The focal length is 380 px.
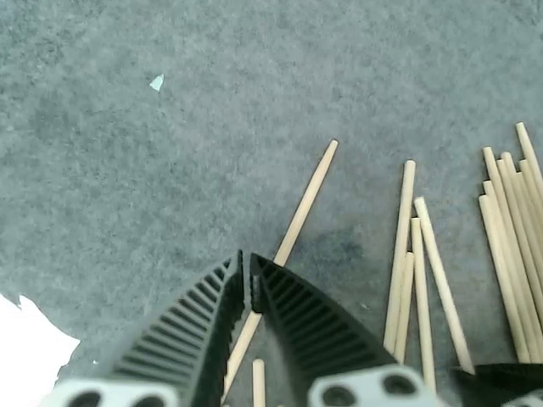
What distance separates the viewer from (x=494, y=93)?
24.7cm

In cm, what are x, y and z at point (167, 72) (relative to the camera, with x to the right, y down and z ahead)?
(-5.3, -6.8, 19.8)

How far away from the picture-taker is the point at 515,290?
0.226 m

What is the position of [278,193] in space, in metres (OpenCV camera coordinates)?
(0.005, -0.005, 0.203)

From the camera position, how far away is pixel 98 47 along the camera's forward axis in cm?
19.1

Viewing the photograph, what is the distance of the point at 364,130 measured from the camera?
220 mm

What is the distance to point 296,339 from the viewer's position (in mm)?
91

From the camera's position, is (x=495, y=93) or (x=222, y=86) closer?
(x=222, y=86)

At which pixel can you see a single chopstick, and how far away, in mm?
(307, 199), 205 mm

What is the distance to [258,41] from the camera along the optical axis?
21.3 cm

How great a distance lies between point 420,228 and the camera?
0.221 m

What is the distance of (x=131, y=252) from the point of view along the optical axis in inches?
7.13

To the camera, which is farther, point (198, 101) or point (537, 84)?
point (537, 84)

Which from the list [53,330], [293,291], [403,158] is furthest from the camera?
[403,158]

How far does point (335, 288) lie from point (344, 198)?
4.9 centimetres

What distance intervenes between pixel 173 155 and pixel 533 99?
0.236m

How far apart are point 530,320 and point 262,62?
0.709 ft

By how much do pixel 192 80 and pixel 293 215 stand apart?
0.088 metres
